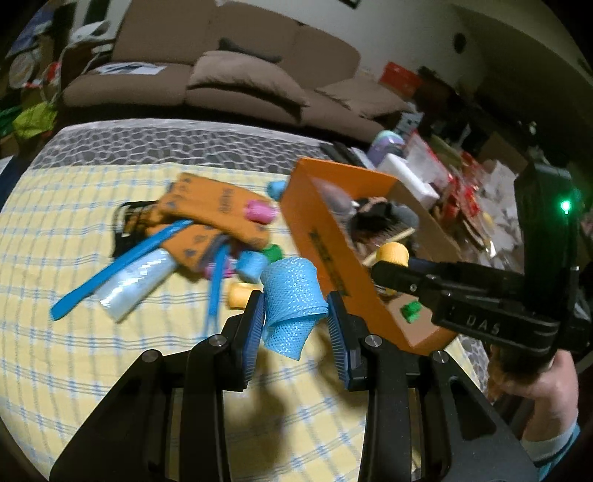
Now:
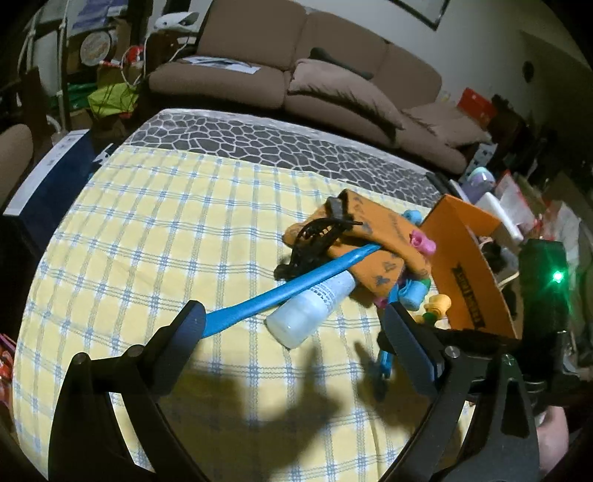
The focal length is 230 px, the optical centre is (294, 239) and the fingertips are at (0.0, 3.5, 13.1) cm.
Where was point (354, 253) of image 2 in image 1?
[166, 231]
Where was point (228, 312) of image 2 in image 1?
[72, 295]
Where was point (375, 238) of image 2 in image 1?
[182, 213]
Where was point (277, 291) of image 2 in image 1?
[102, 274]
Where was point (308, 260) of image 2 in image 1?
[126, 243]
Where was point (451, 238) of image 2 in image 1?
[306, 202]
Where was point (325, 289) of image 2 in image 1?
[135, 267]
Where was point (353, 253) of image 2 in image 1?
[165, 230]
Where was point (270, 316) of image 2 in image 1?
[97, 294]
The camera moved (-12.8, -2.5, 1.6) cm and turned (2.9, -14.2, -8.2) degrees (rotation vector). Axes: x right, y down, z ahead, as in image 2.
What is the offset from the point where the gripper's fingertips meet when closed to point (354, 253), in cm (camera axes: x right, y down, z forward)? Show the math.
Match in image 1: (166, 231)
Lens distortion: too large to triangulate
Estimated depth ≈ 20.9 cm
Right of the camera ≈ 5.6 cm
Down from the camera ≈ 1.3 cm
From the fingertips = (right, down, depth) - fingertips = (5.6, 1.3, 20.9) - (0.0, 3.5, 13.1) = (5.6, -2.2, 7.8) cm
Would the fingertips close on that exact spot? no
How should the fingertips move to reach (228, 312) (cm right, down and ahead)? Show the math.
Match in image 1: (72, 295)
Lens distortion: too large to triangulate
Estimated depth ≈ 17.1 cm
Right of the camera ≈ -5.3 cm
Down from the camera ≈ 5.8 cm
From the fingertips = (right, down, depth) - fingertips = (-5.3, 5.8, 17.1) - (0.0, 3.5, 13.1) = (-5.3, 2.3, 4.0) cm
Would the fingertips close on that exact spot? no
